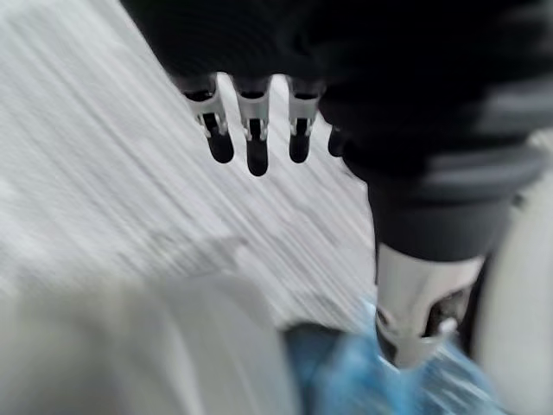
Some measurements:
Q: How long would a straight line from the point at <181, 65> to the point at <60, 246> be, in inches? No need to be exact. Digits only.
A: 19
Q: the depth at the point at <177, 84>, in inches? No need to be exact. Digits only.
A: 4
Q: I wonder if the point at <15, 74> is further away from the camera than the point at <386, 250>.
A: yep
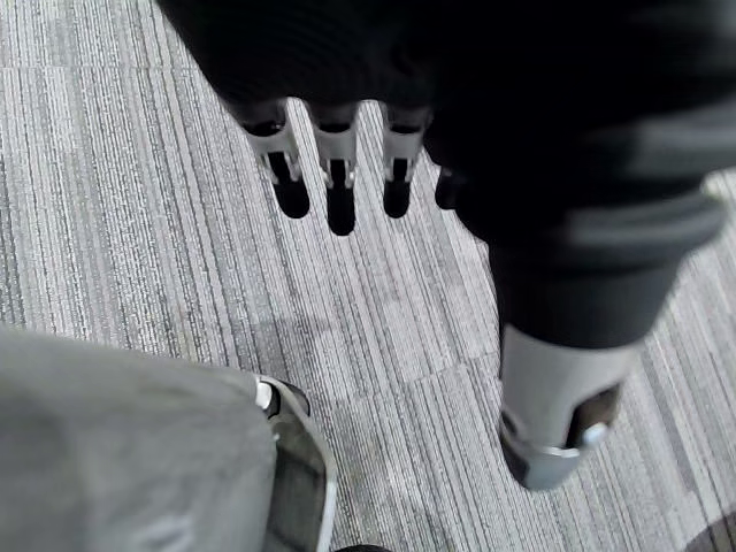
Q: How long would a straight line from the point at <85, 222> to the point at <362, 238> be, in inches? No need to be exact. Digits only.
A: 11
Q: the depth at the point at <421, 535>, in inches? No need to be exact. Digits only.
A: 15
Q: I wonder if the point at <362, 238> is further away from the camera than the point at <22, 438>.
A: yep
